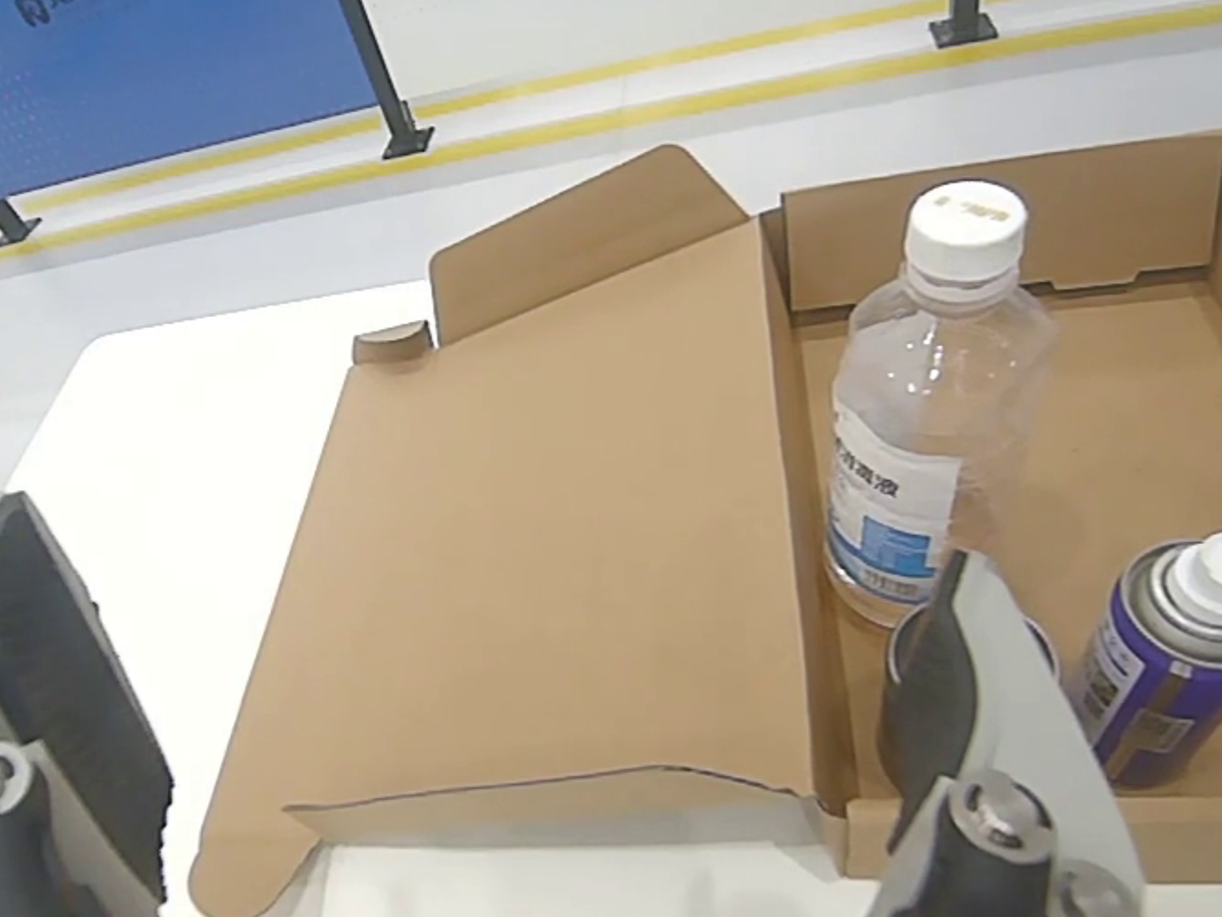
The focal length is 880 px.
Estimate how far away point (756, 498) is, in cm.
34.7
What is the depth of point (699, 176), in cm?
44.6
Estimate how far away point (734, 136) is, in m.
2.053
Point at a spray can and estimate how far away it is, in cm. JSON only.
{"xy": [1175, 656], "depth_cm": 23.7}
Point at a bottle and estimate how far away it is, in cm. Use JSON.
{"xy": [933, 414], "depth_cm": 26.2}
